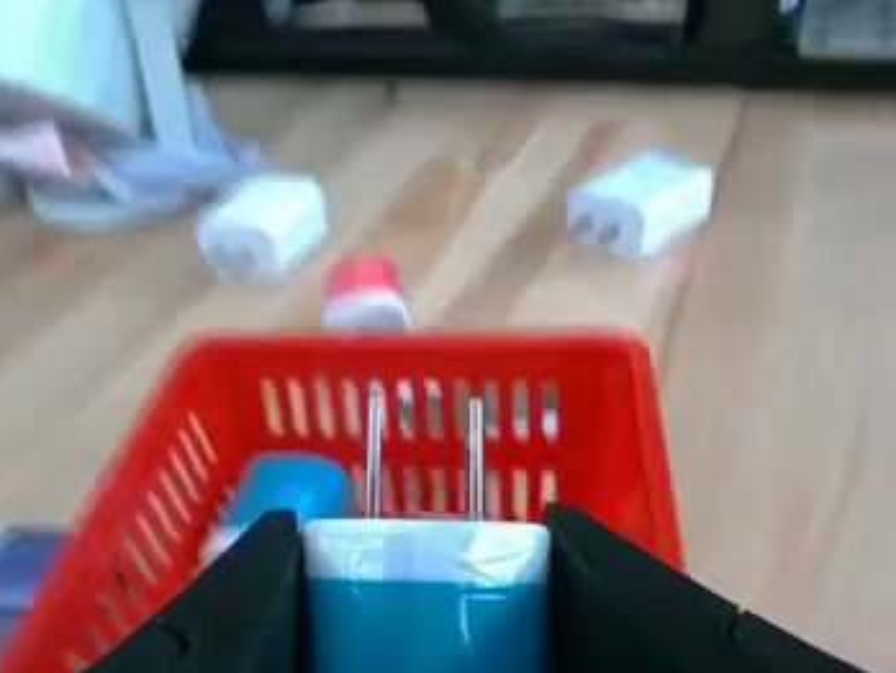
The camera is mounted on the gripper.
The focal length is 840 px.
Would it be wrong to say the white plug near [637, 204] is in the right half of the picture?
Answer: no
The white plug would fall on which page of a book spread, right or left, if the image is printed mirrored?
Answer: left
